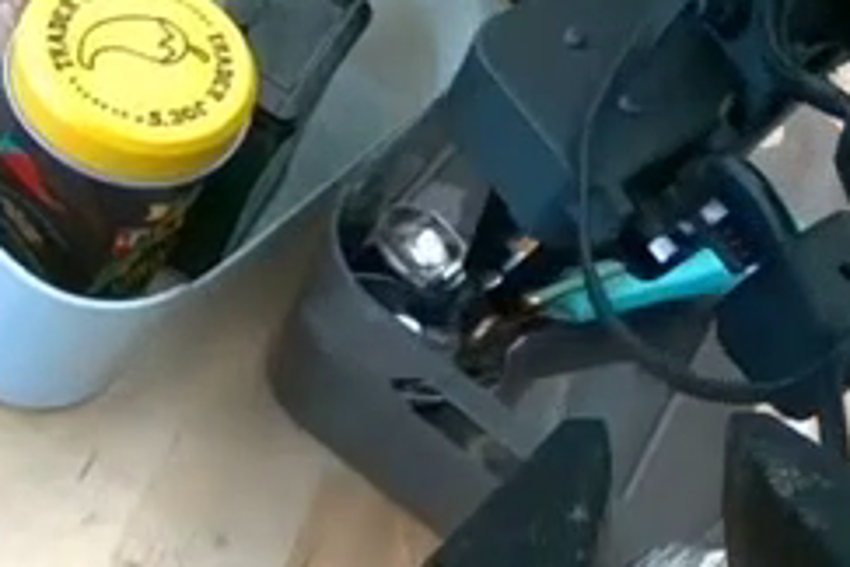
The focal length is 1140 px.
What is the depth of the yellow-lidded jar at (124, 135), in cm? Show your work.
Real span ≈ 4.2 cm
Edges: (10, 101), (221, 164)
Span in pixels = √((221 − 10)² + (164 − 101)²) = 220 px
Distance = focal length × real span / span in pixels = 1140 × 4.2 / 220 = 21.8 cm
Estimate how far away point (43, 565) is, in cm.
27.5
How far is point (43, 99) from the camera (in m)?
0.220
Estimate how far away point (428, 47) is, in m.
0.390
